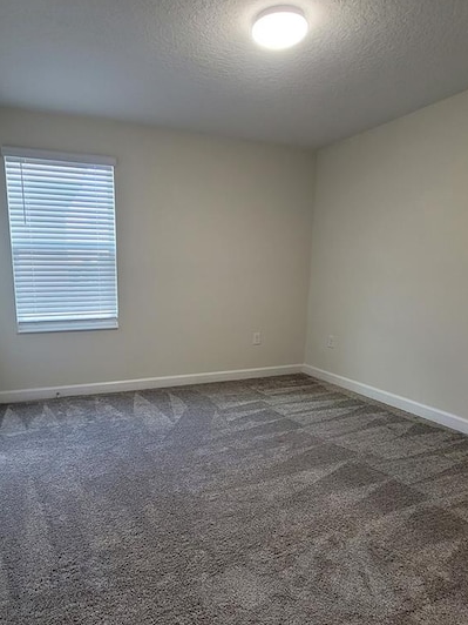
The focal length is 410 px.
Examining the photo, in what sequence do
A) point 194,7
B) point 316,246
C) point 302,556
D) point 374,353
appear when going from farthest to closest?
point 316,246 → point 374,353 → point 194,7 → point 302,556

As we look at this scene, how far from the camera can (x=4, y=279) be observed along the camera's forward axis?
3416mm

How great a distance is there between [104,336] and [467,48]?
335 centimetres

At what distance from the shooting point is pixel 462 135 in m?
3.32

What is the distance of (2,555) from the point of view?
1.63 meters

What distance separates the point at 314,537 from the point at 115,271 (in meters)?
2.88

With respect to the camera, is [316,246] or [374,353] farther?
[316,246]

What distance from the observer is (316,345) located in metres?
4.81

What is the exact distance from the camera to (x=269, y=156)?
14.7 ft

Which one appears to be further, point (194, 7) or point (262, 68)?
point (262, 68)

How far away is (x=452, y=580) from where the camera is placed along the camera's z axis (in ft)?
5.47

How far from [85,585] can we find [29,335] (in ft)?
8.46

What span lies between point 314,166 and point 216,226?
1.36 meters

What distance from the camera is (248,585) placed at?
1558 millimetres

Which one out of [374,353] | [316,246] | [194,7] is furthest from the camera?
[316,246]

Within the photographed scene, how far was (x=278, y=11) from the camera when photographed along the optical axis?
2.22m

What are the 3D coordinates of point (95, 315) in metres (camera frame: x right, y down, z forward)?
(-1.34, 0.05, 3.83)

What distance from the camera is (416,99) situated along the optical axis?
3407 mm

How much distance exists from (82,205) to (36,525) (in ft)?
8.97

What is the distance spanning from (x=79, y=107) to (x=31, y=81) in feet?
1.73

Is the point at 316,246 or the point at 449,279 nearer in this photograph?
the point at 449,279

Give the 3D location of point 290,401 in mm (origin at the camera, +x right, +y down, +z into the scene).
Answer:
(521, 868, 3877)

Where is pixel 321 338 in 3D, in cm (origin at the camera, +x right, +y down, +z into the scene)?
(97, 34, 472)
